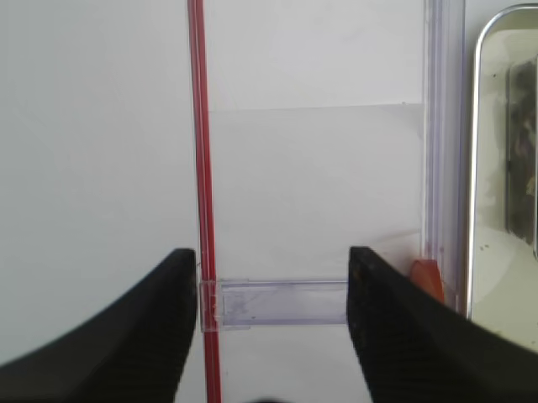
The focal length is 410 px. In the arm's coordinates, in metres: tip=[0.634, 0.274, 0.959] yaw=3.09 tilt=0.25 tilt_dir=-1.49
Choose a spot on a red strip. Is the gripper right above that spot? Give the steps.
Red strip: at (198, 66)
Going straight down, the gripper lands at: (277, 188)
Gap right in the image ≈ -0.056 m
Gap up in the image ≈ 0.087 m
Image right, in the arm's axes = (cos(yaw), sin(yaw)) = (cos(3.09), sin(3.09)) = (-0.999, 0.052)
Image up, in the arm's axes = (-sin(yaw), cos(yaw)) = (-0.052, -0.999)
Move = gap right * image right + gap up * image up = -0.056 * (-0.999, 0.052) + 0.087 * (-0.052, -0.999) = (0.051, -0.090) m
New position = tip + move = (0.634, 0.274) + (0.051, -0.090) = (0.685, 0.184) m
Length of the move = sqrt(0.051^2 + (-0.090)^2) = 0.103 m
Lined up (within 0.02 m)? 0.103 >= 0.02, so no
